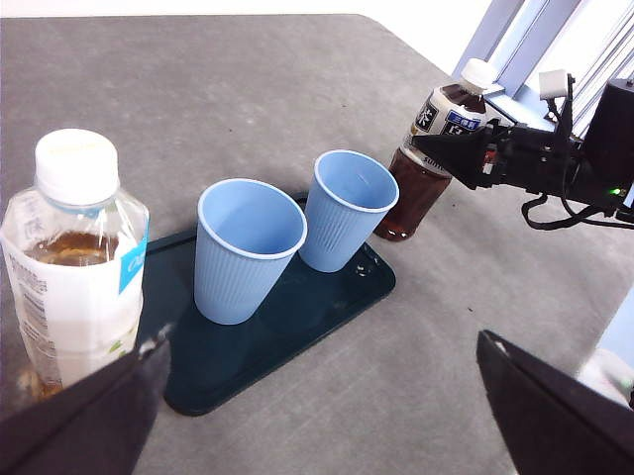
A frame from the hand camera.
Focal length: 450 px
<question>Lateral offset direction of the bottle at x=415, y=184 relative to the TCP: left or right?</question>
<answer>right</answer>
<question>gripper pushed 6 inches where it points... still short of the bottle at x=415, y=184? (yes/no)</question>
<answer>yes</answer>
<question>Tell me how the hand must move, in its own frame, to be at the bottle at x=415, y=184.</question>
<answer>right 3.9 inches, then down 1.8 inches, then forward 14.9 inches</answer>
